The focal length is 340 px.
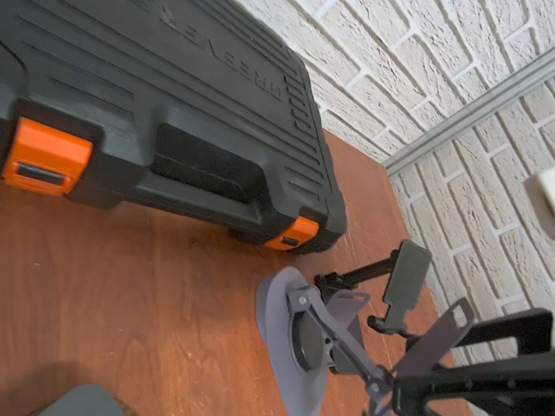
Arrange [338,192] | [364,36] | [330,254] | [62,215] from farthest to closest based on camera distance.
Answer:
[364,36], [330,254], [338,192], [62,215]

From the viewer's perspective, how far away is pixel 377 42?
22.45 inches

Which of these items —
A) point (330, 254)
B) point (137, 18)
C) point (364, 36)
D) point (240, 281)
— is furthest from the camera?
point (364, 36)

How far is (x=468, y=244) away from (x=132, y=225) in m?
0.659

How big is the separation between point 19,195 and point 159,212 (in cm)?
10.2

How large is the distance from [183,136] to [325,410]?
0.929ft

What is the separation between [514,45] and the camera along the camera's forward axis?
63.1cm

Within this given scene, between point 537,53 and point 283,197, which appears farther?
point 537,53

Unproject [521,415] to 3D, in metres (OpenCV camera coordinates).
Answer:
(0.110, 0.088, 0.144)

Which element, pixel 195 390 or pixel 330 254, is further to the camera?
pixel 330 254

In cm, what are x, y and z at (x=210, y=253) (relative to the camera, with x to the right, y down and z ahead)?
(-6.5, 4.3, 33.1)

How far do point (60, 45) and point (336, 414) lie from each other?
1.237ft

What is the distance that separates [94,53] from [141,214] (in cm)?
11.8

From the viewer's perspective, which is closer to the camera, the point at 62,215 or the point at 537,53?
the point at 62,215

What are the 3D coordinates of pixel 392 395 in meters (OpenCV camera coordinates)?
(0.058, 0.088, 0.162)

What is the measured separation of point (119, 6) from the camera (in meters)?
0.280

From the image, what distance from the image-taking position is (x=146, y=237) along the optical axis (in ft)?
0.962

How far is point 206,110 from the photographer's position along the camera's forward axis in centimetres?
29.6

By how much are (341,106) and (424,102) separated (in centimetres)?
18.1

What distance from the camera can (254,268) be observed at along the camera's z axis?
1.188 ft

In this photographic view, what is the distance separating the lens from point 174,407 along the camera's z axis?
0.243 meters

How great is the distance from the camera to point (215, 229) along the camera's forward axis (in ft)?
1.145

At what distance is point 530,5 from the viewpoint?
569mm
